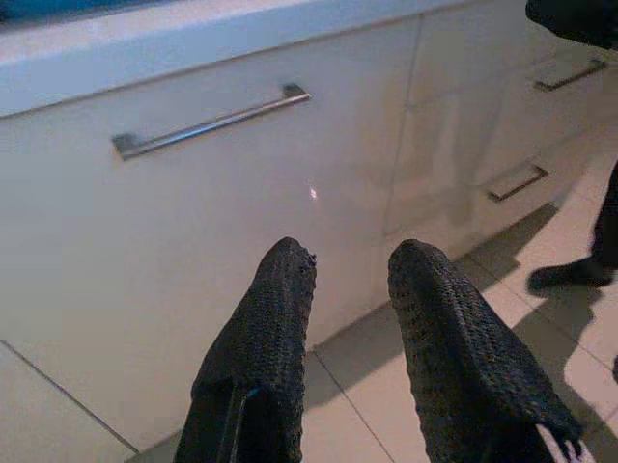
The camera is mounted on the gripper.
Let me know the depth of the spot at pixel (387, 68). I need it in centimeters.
47.0 cm.
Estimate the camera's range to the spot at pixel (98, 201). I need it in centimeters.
37.6 cm.
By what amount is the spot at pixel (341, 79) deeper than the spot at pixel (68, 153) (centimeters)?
11.0 cm.
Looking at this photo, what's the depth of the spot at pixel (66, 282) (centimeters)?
41.7 cm.
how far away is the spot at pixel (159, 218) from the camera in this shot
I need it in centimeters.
42.9 cm.
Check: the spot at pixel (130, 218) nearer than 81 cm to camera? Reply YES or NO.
YES.
